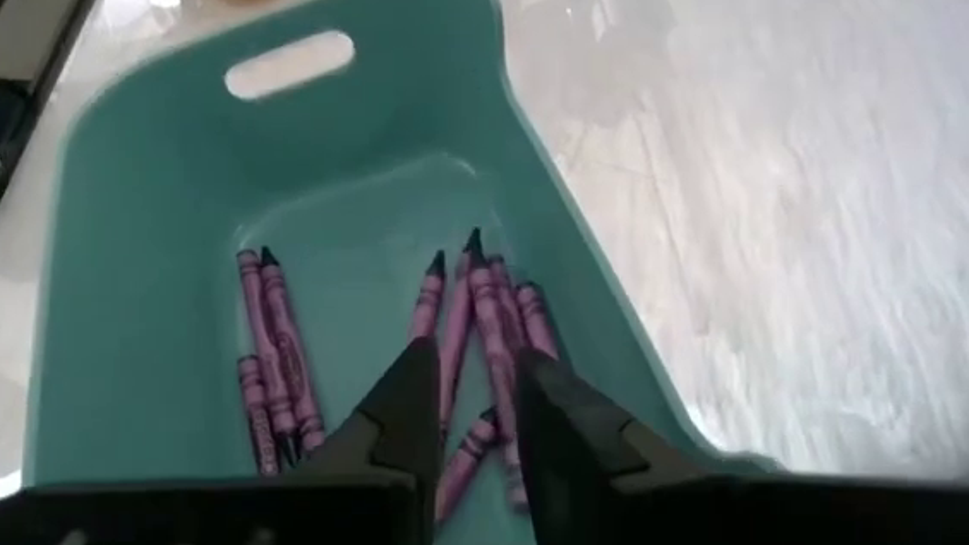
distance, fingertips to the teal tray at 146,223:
14.5 centimetres
